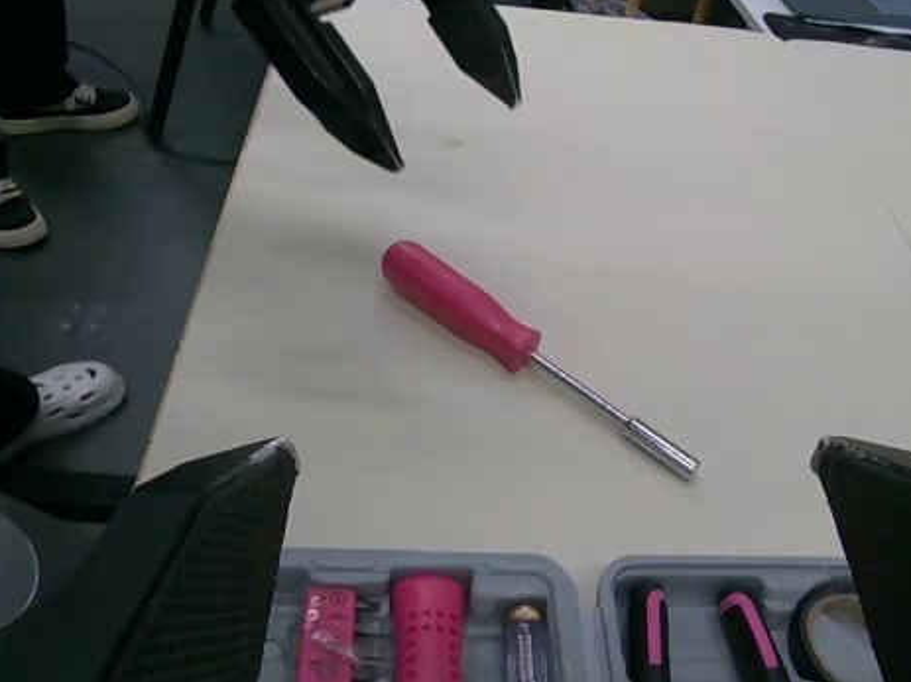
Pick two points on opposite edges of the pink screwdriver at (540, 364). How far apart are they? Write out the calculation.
Real span ≈ 17.1 cm
Opposite edges: (387, 253), (692, 475)
Apparent span = √((692 − 387)² + (475 − 253)²) = 377 px
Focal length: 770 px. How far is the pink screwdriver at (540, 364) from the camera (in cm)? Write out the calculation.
Depth = focal length × real span ÷ apparent span = 770 × 17.1 ÷ 377 = 34.9 cm
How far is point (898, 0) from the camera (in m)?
0.96
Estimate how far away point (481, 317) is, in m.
0.34
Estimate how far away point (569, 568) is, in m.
0.28
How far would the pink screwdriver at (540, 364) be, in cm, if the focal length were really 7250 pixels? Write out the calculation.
Depth = focal length × real span ÷ apparent span = 7250 × 17.1 ÷ 377 = 328.8 cm
